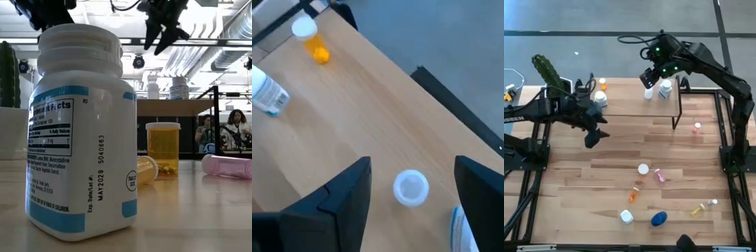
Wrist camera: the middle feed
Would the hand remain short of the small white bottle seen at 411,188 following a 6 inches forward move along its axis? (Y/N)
N
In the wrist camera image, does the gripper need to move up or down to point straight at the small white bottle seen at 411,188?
Down
